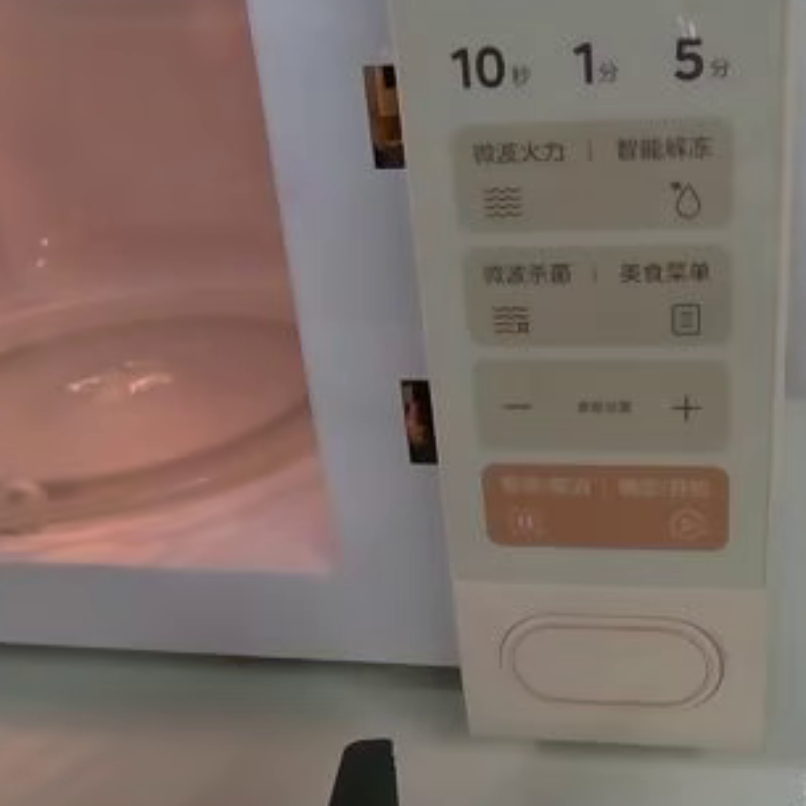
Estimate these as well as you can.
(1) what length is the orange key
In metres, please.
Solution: It's 0.058 m long.
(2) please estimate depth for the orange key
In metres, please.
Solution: The depth is 0.248 m.
